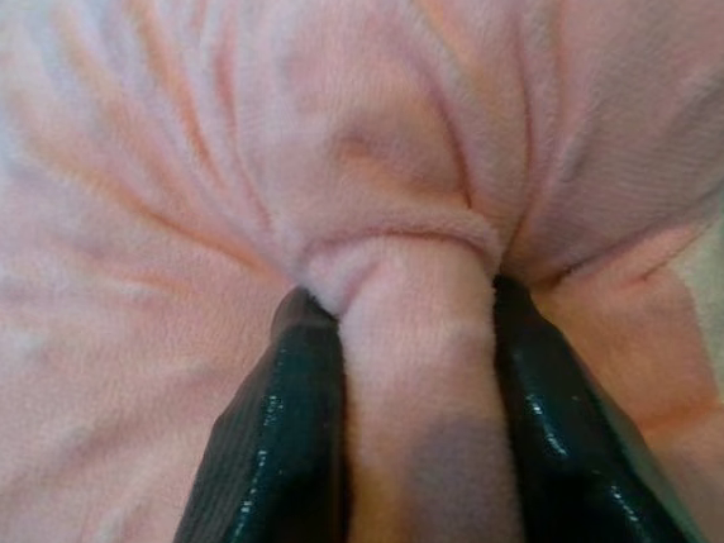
- From the camera, how far is the point at (563, 220), in cm? Number only.
= 8.9
- Let me know the depth of the point at (12, 296). Report lengths in cm. Number only.
= 11.1
- How far is it from the point at (386, 295) over to the point at (463, 306), in cm? Number only.
= 1.0
